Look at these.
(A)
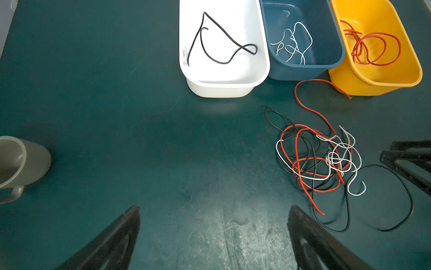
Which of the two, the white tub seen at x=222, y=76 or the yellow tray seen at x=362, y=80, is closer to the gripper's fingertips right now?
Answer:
The white tub.
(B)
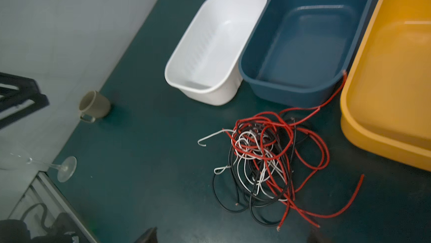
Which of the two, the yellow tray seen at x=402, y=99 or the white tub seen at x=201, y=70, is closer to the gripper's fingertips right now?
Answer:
The yellow tray.
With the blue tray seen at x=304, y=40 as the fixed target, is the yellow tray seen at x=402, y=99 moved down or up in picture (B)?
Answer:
Up.
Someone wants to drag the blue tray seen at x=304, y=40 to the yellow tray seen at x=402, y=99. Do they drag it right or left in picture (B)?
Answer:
Right.
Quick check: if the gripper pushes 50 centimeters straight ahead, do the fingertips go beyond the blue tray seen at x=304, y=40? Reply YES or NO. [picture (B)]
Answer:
YES.
